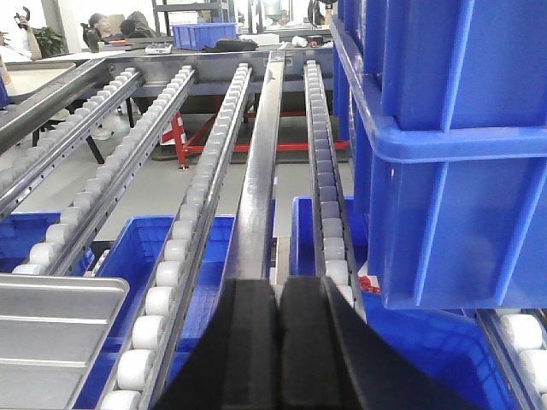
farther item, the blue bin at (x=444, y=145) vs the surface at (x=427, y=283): the surface at (x=427, y=283)
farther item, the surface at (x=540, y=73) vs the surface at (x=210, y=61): the surface at (x=210, y=61)
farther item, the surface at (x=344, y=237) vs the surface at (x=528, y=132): the surface at (x=344, y=237)
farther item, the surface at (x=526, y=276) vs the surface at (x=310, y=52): the surface at (x=310, y=52)
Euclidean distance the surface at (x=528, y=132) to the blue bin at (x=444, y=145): 5.4 cm
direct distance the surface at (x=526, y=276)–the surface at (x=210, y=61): 103.9 cm
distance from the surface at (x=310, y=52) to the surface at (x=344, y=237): 84.6 cm
